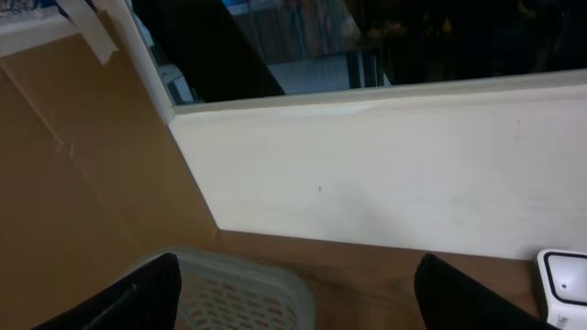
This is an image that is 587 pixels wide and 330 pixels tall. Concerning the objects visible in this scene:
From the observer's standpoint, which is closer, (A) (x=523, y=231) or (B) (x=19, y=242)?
(B) (x=19, y=242)

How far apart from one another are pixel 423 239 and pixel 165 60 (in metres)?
0.71

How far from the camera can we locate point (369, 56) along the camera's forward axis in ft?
1.75

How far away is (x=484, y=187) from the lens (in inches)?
21.79

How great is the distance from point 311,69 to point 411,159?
10.21 inches

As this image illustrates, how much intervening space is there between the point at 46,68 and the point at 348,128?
0.52 meters

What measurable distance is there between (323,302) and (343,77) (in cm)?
46.7

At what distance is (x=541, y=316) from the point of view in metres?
0.52

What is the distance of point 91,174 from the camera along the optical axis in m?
0.55

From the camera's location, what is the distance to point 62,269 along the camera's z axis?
0.51 metres

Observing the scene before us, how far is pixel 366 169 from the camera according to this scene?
2.012ft

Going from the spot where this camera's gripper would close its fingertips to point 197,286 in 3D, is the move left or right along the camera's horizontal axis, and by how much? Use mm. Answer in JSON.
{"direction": "left", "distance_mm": 151}

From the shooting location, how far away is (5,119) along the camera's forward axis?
432 mm

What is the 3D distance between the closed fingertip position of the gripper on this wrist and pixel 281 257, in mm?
695

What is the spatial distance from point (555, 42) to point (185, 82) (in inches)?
27.06

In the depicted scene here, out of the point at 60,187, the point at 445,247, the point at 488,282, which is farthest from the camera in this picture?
the point at 445,247

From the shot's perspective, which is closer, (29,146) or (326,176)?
(29,146)

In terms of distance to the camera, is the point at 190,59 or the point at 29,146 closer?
the point at 29,146

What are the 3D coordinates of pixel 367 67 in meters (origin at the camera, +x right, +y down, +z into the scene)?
(0.131, -0.180, 0.545)

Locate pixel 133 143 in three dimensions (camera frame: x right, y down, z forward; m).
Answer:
(-0.343, -0.046, 0.625)

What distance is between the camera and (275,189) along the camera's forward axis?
2.388 ft

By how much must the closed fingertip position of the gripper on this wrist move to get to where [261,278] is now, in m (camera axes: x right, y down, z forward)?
(-0.042, 0.111, 0.285)

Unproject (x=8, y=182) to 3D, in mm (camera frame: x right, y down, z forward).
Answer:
(-425, 26, 437)

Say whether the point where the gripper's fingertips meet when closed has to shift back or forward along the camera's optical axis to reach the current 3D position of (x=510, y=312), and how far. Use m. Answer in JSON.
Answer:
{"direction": "back", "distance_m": 0.035}

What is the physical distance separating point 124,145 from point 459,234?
2.385 ft

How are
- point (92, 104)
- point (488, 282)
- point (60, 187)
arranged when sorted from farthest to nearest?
point (488, 282) → point (92, 104) → point (60, 187)

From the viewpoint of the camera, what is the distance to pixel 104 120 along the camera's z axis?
56.7 cm
